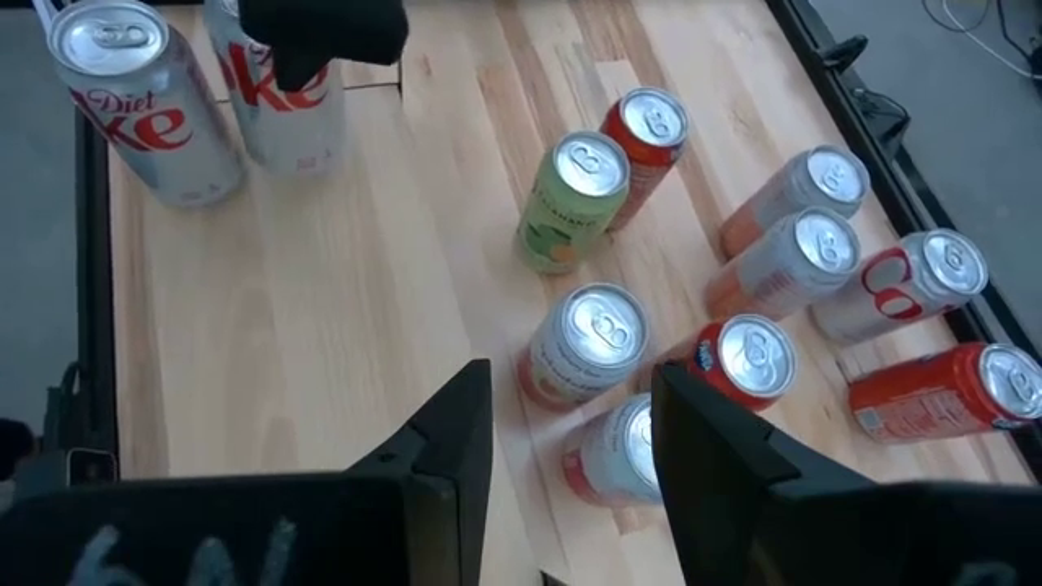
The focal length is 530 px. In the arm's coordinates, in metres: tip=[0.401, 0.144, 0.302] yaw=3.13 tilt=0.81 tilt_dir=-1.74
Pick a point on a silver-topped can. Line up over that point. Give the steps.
Silver-topped can: at (580, 357)
Spot straight below the gripper: (475, 495)
Offset right in the image ≈ 0.050 m
Offset up in the image ≈ 0.070 m
Image right, in the arm's axes = (cos(yaw), sin(yaw)) = (cos(3.13), sin(3.13)) = (-1.000, 0.012)
Image up, in the arm's axes = (-sin(yaw), cos(yaw)) = (-0.012, -1.000)
Move = offset right × image right + offset up × image up = 0.050 × (-1.000, 0.012) + 0.070 × (-0.012, -1.000) = (-0.051, -0.069) m
New position = tip + move = (0.401, 0.144) + (-0.051, -0.069) = (0.350, 0.075) m
Distance to move = √((-0.051)² + (-0.069)²) = 0.086 m
Lined up before the move (within 0.02 m)? 0.086 ≥ 0.02, so no
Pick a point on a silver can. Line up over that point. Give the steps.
Silver can: at (920, 279)
Spot straight below the gripper: (475, 495)
Offset right in the image ≈ 0.319 m
Offset up in the image ≈ 0.148 m
Image right, in the arm's axes = (cos(yaw), sin(yaw)) = (cos(3.13), sin(3.13)) = (-1.000, 0.012)
Image up, in the arm's axes = (-sin(yaw), cos(yaw)) = (-0.012, -1.000)
Move = offset right × image right + offset up × image up = 0.319 × (-1.000, 0.012) + 0.148 × (-0.012, -1.000) = (-0.321, -0.144) m
New position = tip + move = (0.401, 0.144) + (-0.321, -0.144) = (0.080, 0.000) m
Distance to move = √((-0.321)² + (-0.144)²) = 0.352 m
Lined up before the move (within 0.02 m)? 0.352 ≥ 0.02, so no
